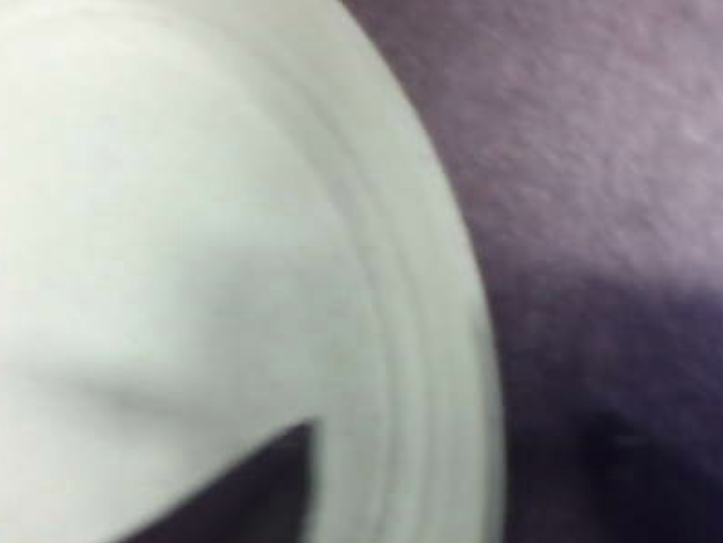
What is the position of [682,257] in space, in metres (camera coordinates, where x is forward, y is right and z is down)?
(0.128, 0.051, -0.002)

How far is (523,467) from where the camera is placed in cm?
13.8

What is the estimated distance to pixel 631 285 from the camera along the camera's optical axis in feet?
0.430

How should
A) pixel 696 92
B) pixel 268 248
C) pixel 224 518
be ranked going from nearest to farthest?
pixel 224 518, pixel 696 92, pixel 268 248

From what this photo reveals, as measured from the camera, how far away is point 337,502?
155 millimetres

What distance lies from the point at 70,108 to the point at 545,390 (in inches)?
4.57

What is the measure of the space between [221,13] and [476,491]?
0.320 feet

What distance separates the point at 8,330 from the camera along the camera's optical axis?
0.648 feet

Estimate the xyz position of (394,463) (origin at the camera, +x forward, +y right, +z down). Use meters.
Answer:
(0.148, 0.006, 0.034)

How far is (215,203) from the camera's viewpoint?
16.7cm

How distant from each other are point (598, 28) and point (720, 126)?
0.084 feet

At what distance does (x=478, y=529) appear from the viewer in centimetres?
13.9

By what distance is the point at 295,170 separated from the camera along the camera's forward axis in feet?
0.509

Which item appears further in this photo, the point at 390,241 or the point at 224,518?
the point at 390,241

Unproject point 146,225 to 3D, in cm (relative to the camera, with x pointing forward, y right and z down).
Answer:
(17.6, -4.4, -1.0)

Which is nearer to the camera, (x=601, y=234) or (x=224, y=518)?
(x=224, y=518)

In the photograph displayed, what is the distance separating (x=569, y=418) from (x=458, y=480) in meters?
0.022

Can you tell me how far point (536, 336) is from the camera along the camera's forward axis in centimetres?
13.6

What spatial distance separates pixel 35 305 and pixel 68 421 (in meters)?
0.027

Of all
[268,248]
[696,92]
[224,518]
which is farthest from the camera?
[268,248]

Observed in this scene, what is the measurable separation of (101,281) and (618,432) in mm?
114

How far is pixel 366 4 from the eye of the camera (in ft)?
0.489

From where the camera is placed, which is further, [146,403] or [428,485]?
[146,403]
